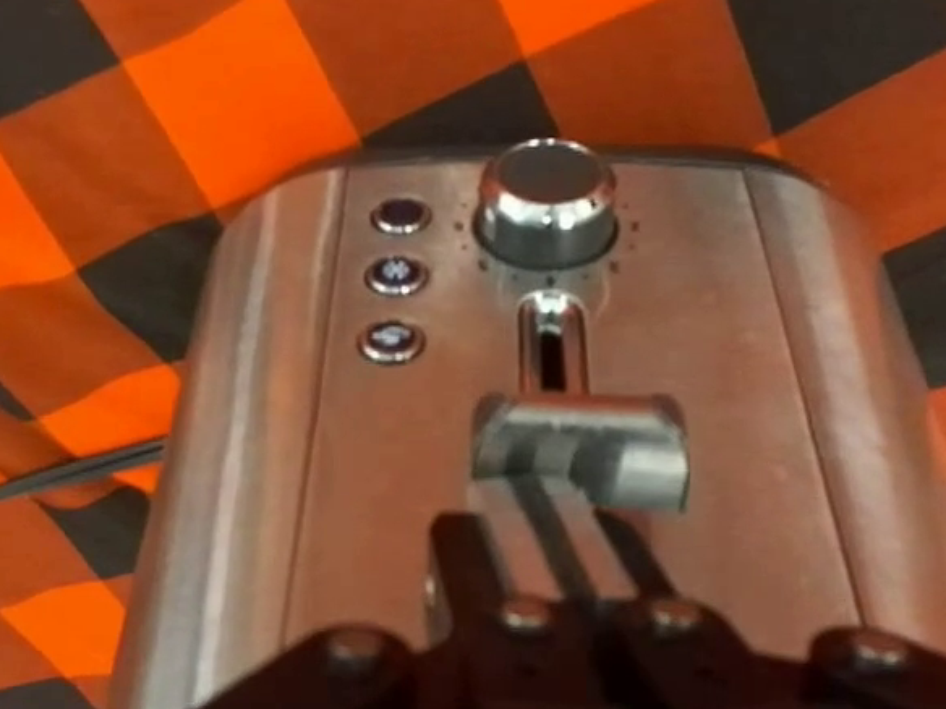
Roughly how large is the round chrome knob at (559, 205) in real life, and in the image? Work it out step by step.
True size ~ 2.5 cm
Endpoints: (478, 205), (613, 205)
Size in the image = 613 - 478 = 135 px
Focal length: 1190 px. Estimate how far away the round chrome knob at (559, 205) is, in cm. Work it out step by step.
Distance from the camera = focal length * true size / size in the image = 1190 * 2.5 / 135 = 22.0 cm
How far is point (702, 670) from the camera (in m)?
0.120
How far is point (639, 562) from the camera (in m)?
0.146
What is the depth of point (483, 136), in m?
0.268
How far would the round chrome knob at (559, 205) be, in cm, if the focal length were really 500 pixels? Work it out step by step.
Distance from the camera = focal length * true size / size in the image = 500 * 2.5 / 135 = 9.3 cm
